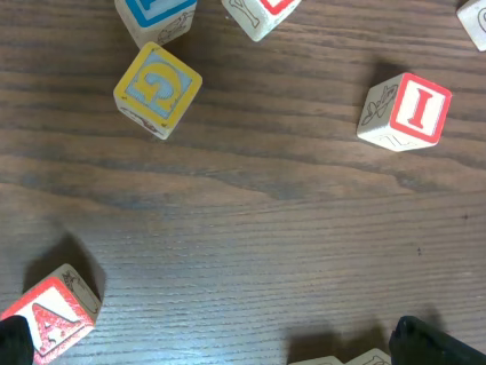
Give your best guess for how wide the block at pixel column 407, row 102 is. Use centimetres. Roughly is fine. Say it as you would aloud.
Four centimetres.
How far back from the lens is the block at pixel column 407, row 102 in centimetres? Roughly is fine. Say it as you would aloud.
Nineteen centimetres.
